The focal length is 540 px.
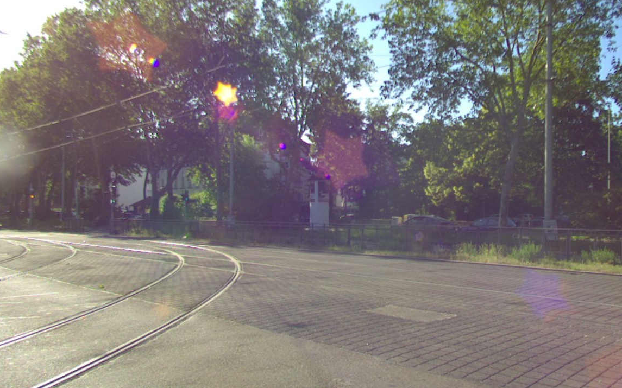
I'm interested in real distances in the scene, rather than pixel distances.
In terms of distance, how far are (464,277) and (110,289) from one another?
22.1 ft

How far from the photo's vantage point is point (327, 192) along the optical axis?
3864 cm

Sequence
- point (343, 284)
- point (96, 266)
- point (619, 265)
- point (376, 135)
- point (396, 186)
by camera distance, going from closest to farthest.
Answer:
point (343, 284) < point (619, 265) < point (96, 266) < point (376, 135) < point (396, 186)

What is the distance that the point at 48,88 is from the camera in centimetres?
4890

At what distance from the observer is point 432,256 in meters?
15.5

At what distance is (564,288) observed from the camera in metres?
9.05

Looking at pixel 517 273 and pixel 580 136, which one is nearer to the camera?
pixel 517 273

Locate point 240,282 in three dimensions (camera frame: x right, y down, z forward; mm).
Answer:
(-1341, 1689, 10815)

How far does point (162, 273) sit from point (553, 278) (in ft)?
27.6

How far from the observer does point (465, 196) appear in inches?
1690

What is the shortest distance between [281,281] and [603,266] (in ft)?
24.9

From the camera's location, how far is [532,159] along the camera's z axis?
140 feet

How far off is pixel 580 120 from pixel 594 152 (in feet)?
19.4

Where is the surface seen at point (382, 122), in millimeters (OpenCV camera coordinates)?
(8042, -7779, 60157)

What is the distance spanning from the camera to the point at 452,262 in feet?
46.8

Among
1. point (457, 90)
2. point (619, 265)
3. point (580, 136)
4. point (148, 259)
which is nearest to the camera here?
point (619, 265)

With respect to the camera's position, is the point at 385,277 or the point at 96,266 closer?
the point at 385,277

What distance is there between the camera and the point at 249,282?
10528 millimetres

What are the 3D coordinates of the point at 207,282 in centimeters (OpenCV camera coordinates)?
(-194, 166, 1066)

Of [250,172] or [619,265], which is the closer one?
[619,265]

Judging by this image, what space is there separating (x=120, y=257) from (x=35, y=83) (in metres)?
41.1

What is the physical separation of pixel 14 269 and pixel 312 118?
24884 millimetres

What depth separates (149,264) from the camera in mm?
14976
